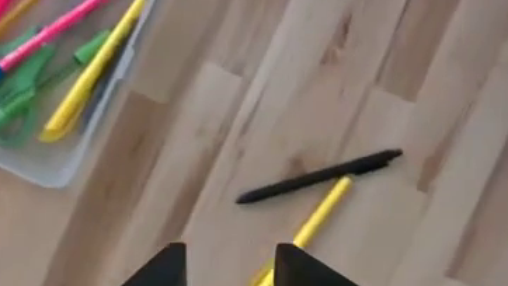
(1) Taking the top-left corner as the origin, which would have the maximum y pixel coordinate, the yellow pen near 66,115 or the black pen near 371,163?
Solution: the black pen
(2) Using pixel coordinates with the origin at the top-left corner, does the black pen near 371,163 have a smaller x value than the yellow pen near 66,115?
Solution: no
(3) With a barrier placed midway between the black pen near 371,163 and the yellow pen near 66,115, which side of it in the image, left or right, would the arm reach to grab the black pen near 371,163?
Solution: right
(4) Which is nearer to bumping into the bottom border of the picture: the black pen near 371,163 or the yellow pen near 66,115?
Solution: the black pen
